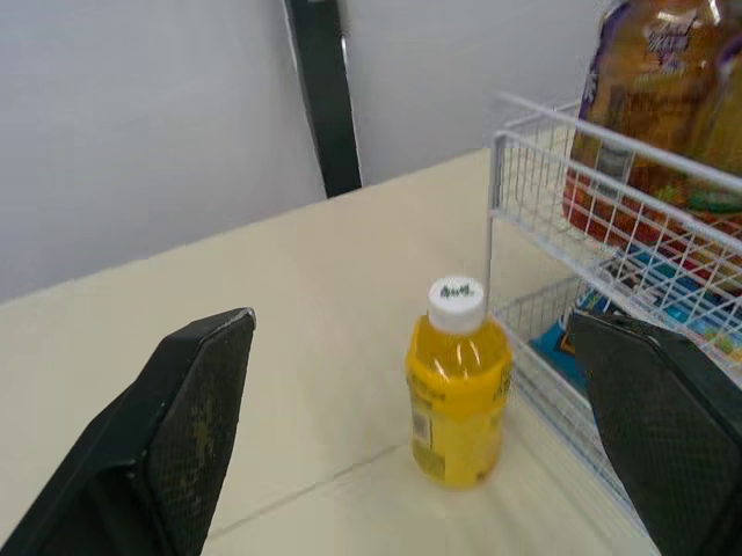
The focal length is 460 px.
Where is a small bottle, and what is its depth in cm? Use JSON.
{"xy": [457, 394], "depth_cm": 24.2}
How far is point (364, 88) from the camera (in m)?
0.744
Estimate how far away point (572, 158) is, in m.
0.237
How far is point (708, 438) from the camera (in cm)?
6.2
